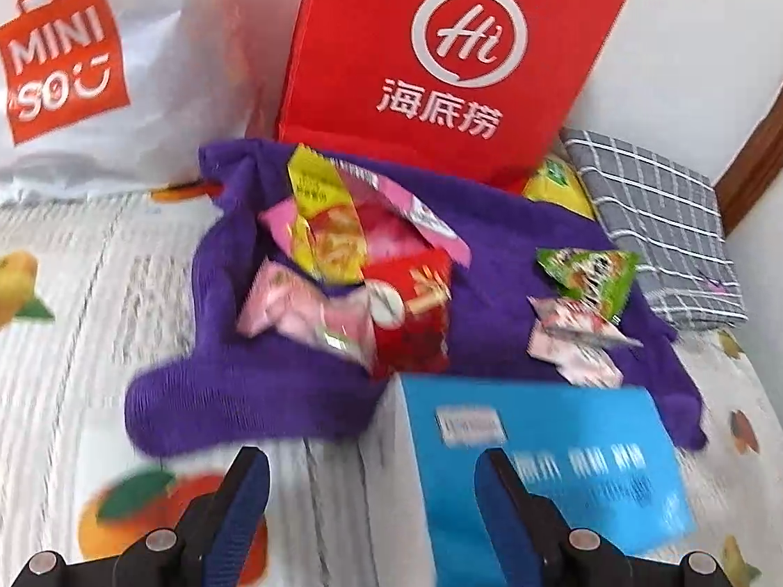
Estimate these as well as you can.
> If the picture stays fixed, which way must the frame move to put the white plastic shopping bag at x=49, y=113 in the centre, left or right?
left
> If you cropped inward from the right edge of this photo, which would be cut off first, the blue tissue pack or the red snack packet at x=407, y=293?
the blue tissue pack
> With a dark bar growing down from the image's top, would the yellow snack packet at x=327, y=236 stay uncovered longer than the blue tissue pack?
no
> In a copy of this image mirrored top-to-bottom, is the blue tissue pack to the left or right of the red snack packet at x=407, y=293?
right
